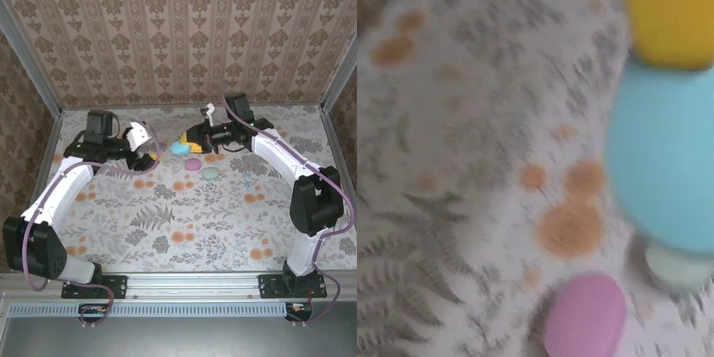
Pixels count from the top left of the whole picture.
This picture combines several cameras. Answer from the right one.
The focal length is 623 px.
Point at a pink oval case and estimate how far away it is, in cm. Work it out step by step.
Location: (587, 322)
Edges: (549, 311), (621, 333)
Span in pixels = √((621 − 549)² + (333 − 311)²) = 75 px
Physical span ≈ 4.3 cm
Depth = focal length × physical span ÷ span in pixels = 623 × 4.3 ÷ 75 = 35.7 cm
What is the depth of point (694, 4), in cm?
10.8
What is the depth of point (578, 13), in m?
0.541
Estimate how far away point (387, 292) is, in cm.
41.0
